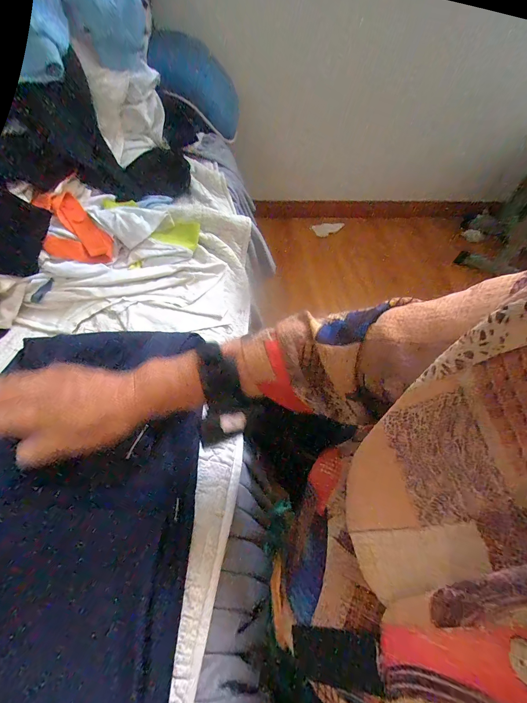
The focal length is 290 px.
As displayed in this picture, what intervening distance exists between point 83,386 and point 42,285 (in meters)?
0.311

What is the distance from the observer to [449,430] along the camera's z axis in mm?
184

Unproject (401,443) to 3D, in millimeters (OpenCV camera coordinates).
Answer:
(96, 64, 202)

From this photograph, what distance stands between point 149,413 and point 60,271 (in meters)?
0.366

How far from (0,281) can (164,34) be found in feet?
2.744

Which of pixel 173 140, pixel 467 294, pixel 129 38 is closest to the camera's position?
pixel 467 294

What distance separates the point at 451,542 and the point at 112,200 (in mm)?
702

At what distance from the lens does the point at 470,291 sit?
209 mm

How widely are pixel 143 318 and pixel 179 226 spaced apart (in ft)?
0.739

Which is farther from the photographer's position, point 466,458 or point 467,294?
point 467,294

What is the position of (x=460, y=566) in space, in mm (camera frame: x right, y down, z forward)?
(112, 123, 166)

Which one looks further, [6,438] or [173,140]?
[173,140]

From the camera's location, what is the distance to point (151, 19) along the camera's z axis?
30.97 inches

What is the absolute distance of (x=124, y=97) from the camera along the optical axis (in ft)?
2.077

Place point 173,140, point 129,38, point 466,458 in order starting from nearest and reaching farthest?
1. point 466,458
2. point 129,38
3. point 173,140

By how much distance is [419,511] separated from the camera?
18.8 cm

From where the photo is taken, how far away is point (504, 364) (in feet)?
0.546

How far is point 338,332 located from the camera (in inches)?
10.68

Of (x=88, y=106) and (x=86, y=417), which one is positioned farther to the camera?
(x=88, y=106)

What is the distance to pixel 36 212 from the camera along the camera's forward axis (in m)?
0.471

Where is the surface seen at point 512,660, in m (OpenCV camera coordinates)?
(0.111, 0.138, 0.129)

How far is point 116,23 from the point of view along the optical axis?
56.6 centimetres

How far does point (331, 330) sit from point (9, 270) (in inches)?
20.19
